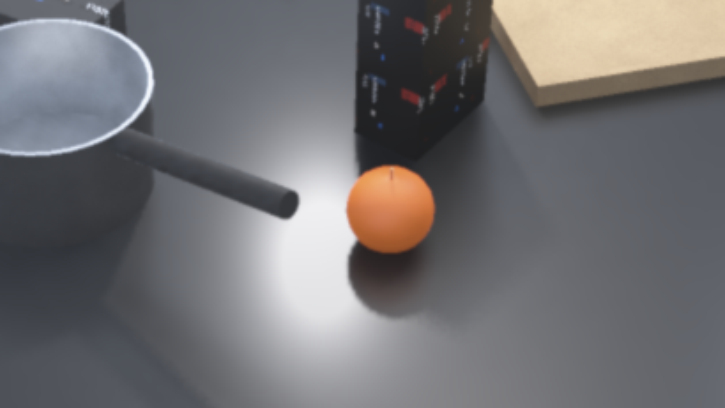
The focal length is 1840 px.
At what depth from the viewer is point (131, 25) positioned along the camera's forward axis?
1618 mm

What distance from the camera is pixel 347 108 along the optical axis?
153.7cm

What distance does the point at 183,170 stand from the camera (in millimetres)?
1316

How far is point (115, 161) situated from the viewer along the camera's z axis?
1.374 meters

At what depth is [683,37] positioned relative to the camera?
161.7 centimetres

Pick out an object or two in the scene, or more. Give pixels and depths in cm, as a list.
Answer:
- pot (61, 108): 151.6 cm

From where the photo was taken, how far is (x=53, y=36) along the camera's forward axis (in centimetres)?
146.9

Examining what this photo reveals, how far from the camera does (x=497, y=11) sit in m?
1.609

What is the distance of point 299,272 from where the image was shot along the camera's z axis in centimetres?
138.7
